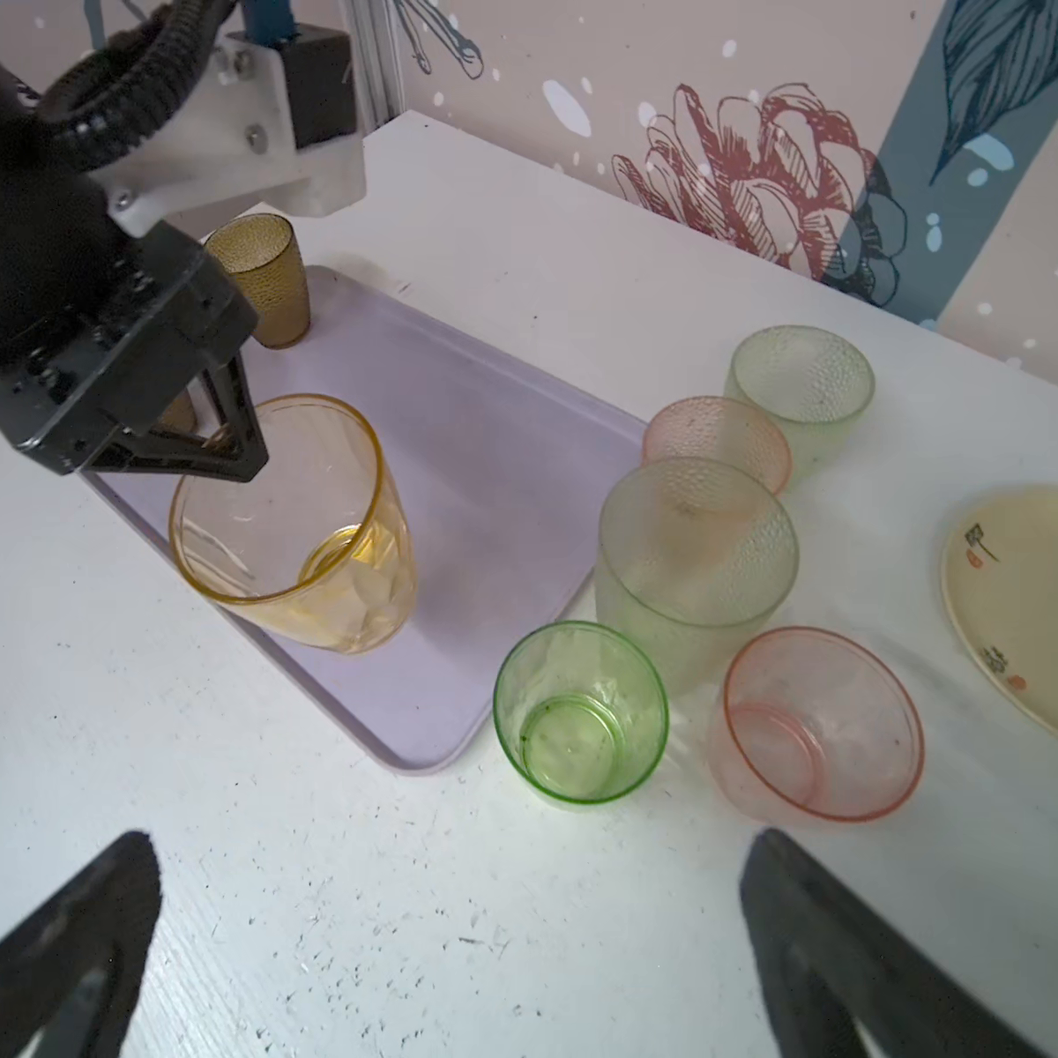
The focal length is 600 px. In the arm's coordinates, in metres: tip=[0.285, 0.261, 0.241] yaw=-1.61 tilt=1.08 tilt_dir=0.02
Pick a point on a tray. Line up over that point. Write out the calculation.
Tray: pixel (488, 459)
Spot straight below the gripper: (506, 929)
Error right in the picture ≈ 0.005 m (measured in the arm's xy plane; from this camera angle, the point appears left of the landing spot)
Error up in the picture ≈ 0.262 m
Picture right, in the arm's axes = (cos(yaw), sin(yaw)) = (cos(-1.61), sin(-1.61)) = (-0.039, -0.999)
Picture up, in the arm's axes = (-sin(yaw), cos(yaw)) = (0.999, -0.039)
Move = error right · picture right + error up · picture up = 0.005 · (-0.039, -0.999) + 0.262 · (0.999, -0.039) = (0.262, -0.015) m
New position = tip + move = (0.285, 0.261) + (0.262, -0.015) = (0.547, 0.246) m
Distance to move = √(0.262² + (-0.015)²) = 0.262 m
Lined up before moving (within 0.02 m)? 0.262 ≥ 0.02, so no
